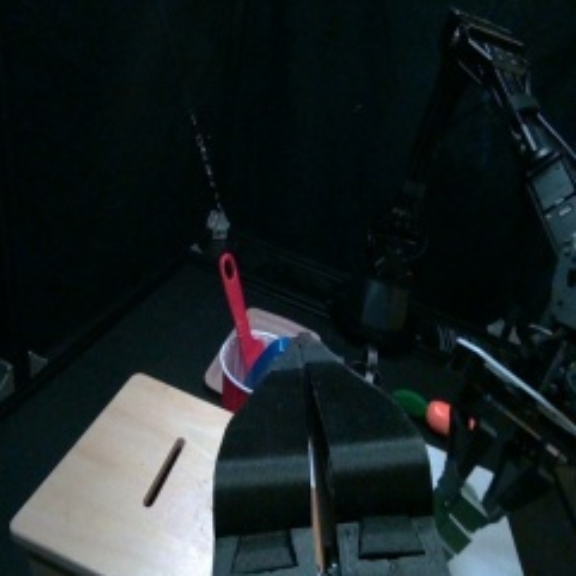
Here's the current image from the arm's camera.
In this image, the depth of the box at pixel x=135, y=488 is roughly 28.3 cm.
Seen from the camera, pixel x=237, y=101 lies at a depth of 97.4 cm.
Pixel x=543, y=82 sits 80.2 cm from the camera.
The camera sees pixel x=225, y=522 at a depth of 6.3 cm.
The distance between the lens and pixel x=96, y=168 is 55.6 cm.
